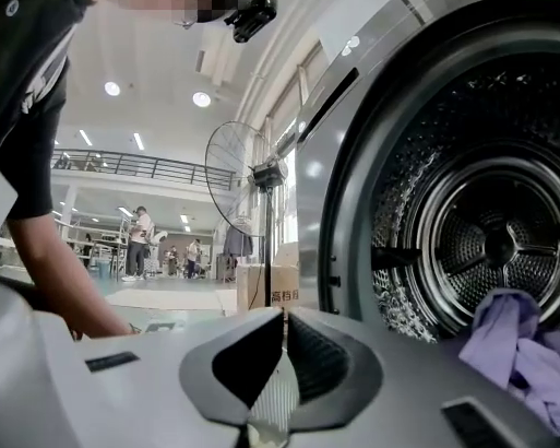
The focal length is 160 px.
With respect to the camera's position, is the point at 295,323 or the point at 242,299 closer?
the point at 295,323

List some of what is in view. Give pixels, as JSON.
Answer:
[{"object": "purple garment", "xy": [516, 354]}, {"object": "open drum", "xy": [500, 240]}]

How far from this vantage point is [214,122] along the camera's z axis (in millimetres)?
4164

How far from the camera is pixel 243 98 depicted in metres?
3.648

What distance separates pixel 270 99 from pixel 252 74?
0.735 metres

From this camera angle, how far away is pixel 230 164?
16.244 ft

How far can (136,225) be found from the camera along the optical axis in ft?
8.996

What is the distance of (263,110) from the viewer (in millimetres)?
3798

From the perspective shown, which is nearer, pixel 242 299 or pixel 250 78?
pixel 242 299

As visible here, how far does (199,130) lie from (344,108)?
530.9 cm

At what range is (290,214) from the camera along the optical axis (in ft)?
8.013

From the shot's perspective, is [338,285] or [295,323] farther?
[338,285]

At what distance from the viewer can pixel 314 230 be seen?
256 millimetres

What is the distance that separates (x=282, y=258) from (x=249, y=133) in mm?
4338

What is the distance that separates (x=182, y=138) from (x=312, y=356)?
5.599 m

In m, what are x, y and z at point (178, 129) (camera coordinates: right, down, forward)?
(-2.917, -2.710, 3.954)

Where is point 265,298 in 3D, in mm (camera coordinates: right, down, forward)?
(-88, 455, 948)

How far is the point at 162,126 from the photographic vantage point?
3.732 meters
